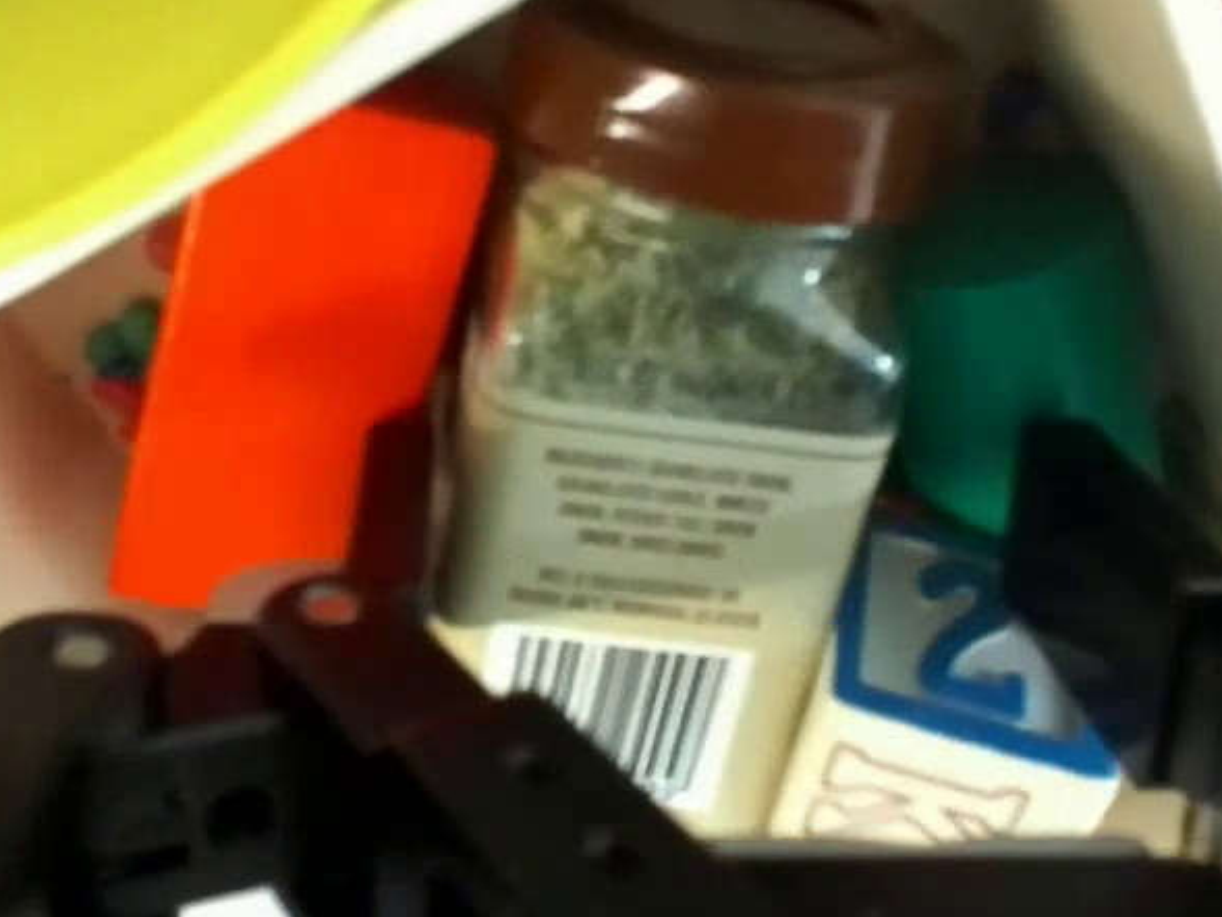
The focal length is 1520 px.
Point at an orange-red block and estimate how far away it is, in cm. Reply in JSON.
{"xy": [295, 366], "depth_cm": 16.0}
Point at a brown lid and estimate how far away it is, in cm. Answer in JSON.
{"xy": [745, 108], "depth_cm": 13.6}
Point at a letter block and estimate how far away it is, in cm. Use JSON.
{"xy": [938, 698], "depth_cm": 15.8}
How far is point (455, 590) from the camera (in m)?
0.158
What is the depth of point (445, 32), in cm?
11.4
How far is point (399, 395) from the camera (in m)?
0.161
